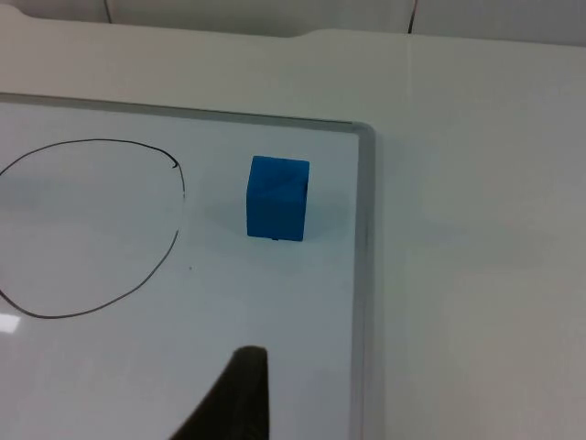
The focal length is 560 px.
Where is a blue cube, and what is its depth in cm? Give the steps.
Location: (277, 181)
Opposite edges: (272, 238), (280, 159)
Apparent size = sqrt((280 - 272)^2 + (238 - 159)^2) = 79 px
Real size: about 6.8 cm
Distance from the camera = focal length * real size / apparent size = 560 * 6.8 / 79 = 48.2 cm
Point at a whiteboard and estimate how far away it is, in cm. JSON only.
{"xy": [94, 211], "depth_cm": 49.8}
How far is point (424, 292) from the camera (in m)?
0.453
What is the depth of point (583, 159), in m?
0.563
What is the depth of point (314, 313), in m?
0.433
